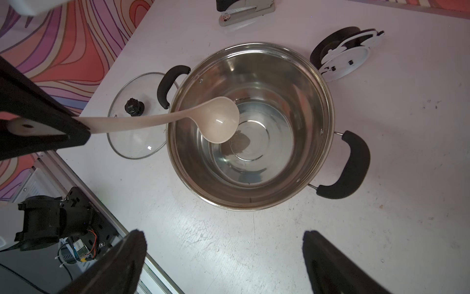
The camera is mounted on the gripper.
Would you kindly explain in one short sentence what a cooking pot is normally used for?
A cooking pot is normally used for heating and cooking food, such as soups or stews.
Tell me the along-axis distance from the gripper's tips to the spoon at 221,120. I need it in metres. Digits only.
0.241
If the gripper were to line up with the spoon at 221,120, would it shift left or right?
left
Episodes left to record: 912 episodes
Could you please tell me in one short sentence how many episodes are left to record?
There are 912 episodes left to record.
Along the direction of approach, how far does the steel pot at 302,87 lie ahead of the tips, in metres? Digits only.
0.226
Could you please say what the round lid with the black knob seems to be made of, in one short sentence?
The lid seems to be made mostly of clear glass.
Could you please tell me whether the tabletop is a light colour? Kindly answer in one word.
Yes
